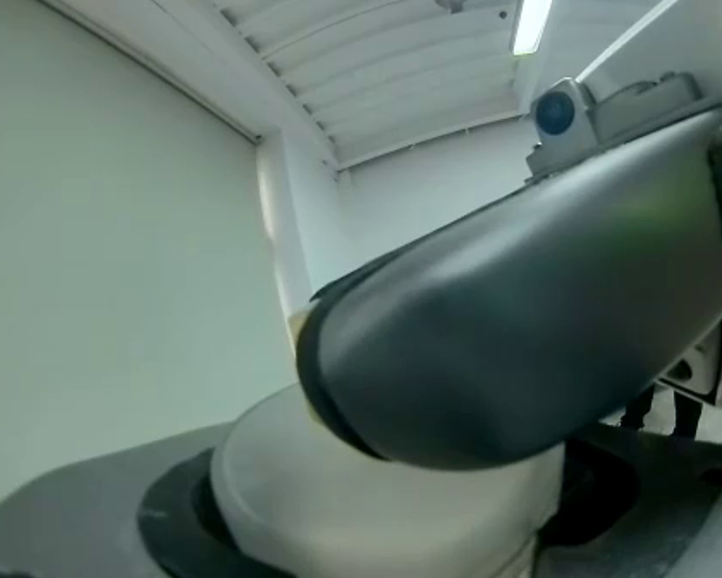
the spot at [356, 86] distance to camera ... 191 centimetres
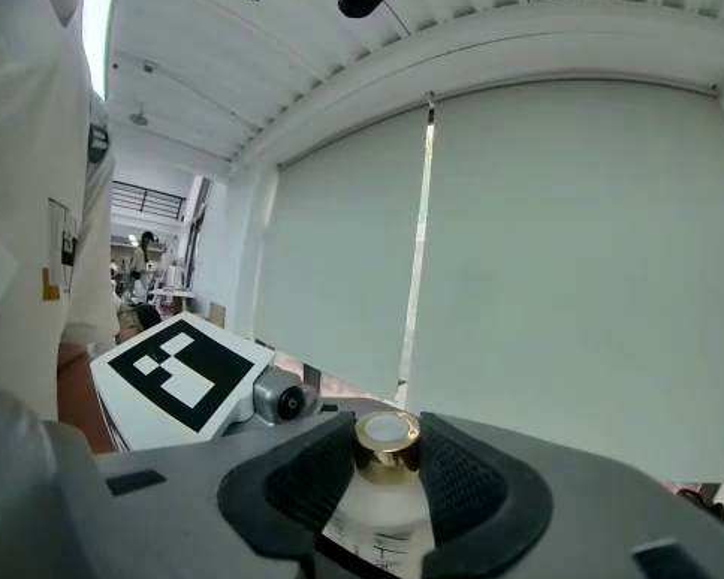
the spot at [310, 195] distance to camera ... 208 centimetres
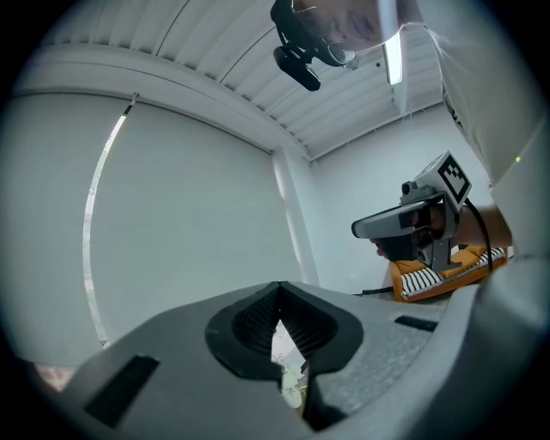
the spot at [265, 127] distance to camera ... 162 centimetres
